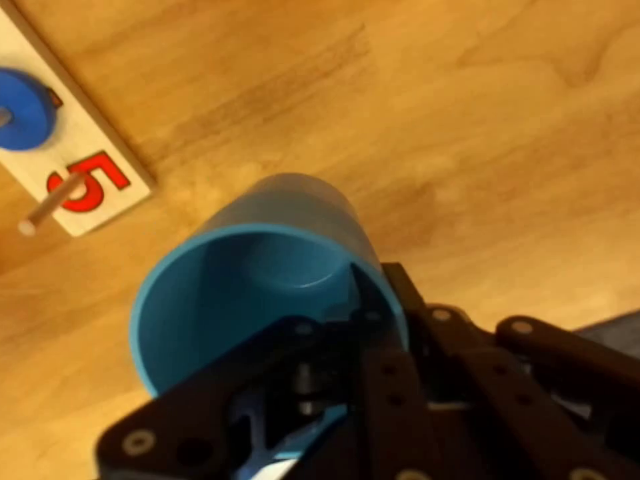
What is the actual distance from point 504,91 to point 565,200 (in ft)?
0.23

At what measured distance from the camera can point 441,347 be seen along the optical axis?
11.4 cm

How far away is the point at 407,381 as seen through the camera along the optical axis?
9.4cm

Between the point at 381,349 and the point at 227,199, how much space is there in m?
0.17

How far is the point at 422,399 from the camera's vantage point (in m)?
0.09

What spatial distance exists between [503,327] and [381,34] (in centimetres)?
14.9

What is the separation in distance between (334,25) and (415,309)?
0.14 metres

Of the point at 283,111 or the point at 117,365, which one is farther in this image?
the point at 117,365

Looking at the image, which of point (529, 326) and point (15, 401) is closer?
point (529, 326)

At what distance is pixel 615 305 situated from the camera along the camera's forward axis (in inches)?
11.80

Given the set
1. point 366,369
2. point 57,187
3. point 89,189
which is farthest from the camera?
point 89,189

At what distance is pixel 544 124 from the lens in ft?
0.79

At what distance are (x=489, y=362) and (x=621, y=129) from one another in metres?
0.20

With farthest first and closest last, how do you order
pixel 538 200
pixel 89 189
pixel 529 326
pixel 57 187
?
1. pixel 538 200
2. pixel 89 189
3. pixel 57 187
4. pixel 529 326

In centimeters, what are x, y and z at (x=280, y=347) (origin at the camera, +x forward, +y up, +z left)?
(11.0, -2.4, 0.9)

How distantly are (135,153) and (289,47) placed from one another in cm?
9.3

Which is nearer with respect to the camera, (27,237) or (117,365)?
(27,237)

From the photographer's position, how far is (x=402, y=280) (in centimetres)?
15.3

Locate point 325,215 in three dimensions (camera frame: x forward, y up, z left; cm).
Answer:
(14.6, 0.7, -0.2)

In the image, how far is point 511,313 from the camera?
30.1 cm

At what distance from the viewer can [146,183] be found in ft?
0.80

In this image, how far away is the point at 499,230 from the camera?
27.2cm

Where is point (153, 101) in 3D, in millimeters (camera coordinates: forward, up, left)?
(231, 66, 80)
